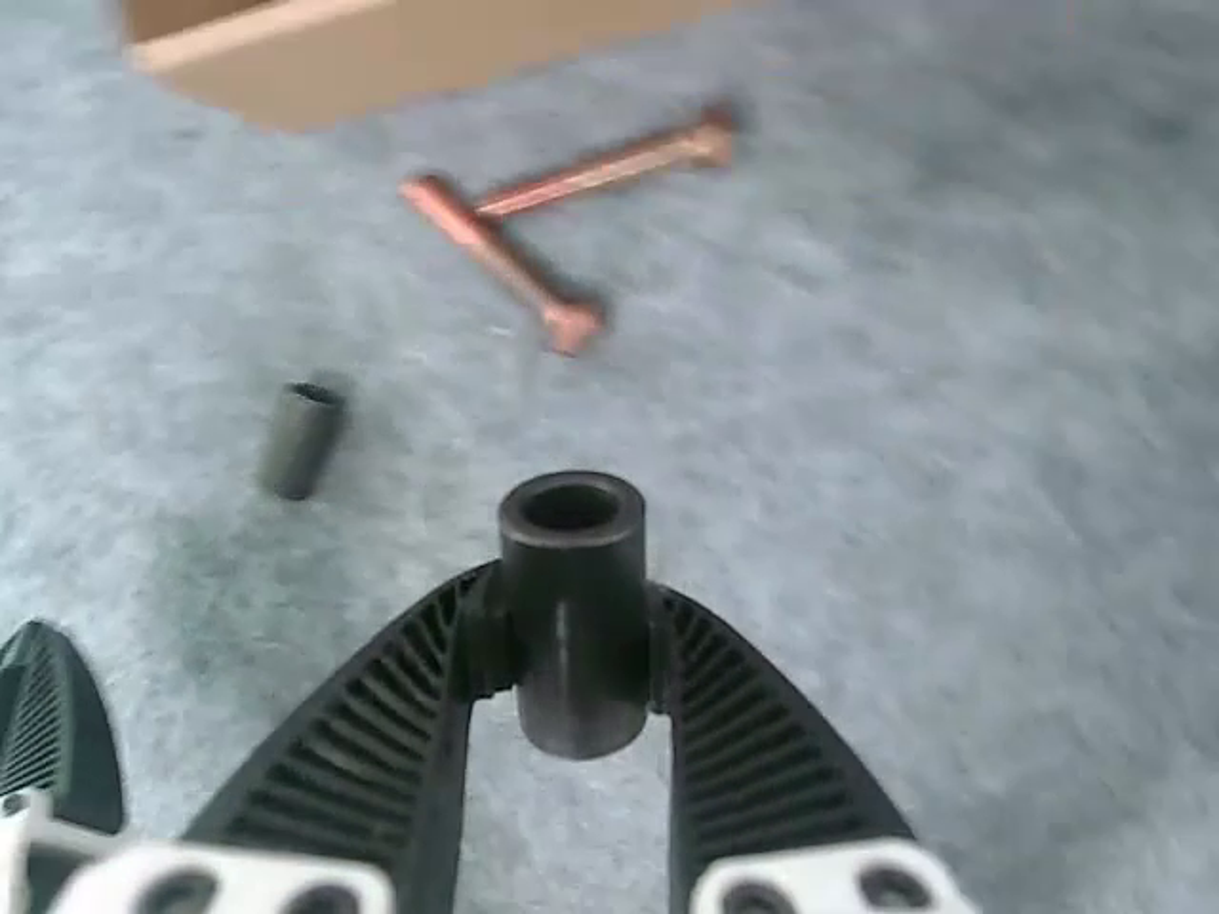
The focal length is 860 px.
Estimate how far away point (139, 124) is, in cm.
27.6
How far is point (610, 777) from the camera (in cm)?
28.3
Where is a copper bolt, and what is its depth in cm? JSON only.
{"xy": [574, 322], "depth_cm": 25.1}
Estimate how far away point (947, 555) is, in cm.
25.6
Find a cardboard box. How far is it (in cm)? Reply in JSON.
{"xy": [294, 65], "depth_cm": 21.8}
